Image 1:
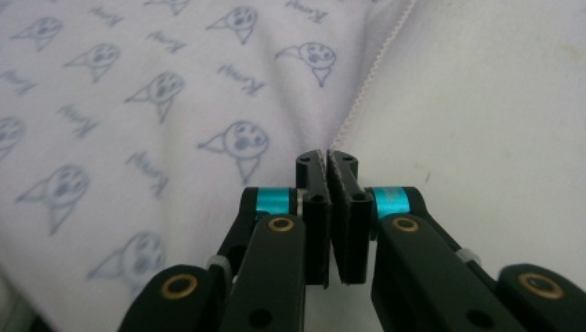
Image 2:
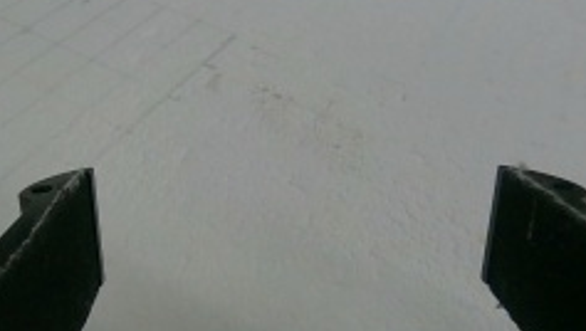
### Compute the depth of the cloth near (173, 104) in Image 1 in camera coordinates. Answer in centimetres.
15

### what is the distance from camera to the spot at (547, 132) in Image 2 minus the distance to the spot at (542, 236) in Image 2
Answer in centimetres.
12

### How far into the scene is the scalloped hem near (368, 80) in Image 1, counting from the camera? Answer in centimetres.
13

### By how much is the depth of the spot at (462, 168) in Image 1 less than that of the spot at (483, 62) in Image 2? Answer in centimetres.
12

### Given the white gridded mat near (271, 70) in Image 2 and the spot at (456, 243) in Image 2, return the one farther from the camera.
white gridded mat near (271, 70) in Image 2

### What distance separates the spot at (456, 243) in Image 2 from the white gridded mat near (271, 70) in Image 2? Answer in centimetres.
10

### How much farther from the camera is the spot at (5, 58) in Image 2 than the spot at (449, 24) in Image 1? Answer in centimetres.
6

